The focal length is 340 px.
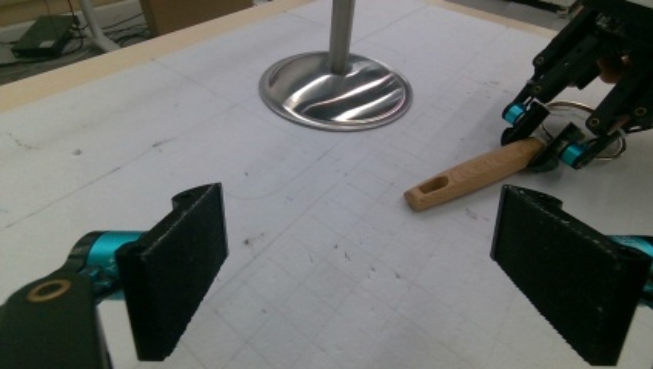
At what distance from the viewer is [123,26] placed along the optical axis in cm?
190.1

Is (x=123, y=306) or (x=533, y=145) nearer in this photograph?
(x=123, y=306)

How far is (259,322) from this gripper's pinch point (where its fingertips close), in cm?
9.2

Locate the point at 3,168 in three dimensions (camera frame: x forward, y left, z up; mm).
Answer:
(230, 223, 11)

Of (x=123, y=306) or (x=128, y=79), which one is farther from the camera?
(x=128, y=79)

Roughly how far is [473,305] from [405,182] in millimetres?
96

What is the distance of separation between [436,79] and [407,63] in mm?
42

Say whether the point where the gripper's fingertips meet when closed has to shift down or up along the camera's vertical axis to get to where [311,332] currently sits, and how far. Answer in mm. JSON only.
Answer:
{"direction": "down", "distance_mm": 66}

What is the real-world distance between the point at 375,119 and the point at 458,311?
174 mm

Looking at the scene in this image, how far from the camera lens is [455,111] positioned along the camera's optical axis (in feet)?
1.043

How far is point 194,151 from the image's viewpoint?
255 millimetres

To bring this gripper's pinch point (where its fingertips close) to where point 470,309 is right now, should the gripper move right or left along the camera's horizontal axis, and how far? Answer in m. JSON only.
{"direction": "right", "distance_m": 0.067}

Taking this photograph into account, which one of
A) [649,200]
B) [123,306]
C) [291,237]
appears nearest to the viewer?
[123,306]

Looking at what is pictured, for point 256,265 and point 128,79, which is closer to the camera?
point 256,265

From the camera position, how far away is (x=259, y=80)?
337mm

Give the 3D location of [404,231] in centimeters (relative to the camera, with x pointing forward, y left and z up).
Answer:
(21.3, -4.9, -3.0)

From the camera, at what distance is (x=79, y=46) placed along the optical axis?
1.651 m

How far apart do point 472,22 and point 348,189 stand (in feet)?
1.344

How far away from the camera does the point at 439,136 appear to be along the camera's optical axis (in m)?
0.288

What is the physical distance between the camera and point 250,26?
17.05 inches

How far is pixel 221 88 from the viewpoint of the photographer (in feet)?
1.055

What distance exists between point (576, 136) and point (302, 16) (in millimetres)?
377

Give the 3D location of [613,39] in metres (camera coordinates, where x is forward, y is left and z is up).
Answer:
(0.220, -0.190, 0.097)

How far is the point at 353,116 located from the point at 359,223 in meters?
0.116

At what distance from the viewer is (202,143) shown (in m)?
0.262

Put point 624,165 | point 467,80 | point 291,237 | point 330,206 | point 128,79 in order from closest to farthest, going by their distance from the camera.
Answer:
point 291,237
point 330,206
point 624,165
point 128,79
point 467,80

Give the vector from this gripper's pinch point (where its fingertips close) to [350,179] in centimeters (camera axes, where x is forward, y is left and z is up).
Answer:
(13.0, -0.8, 1.2)
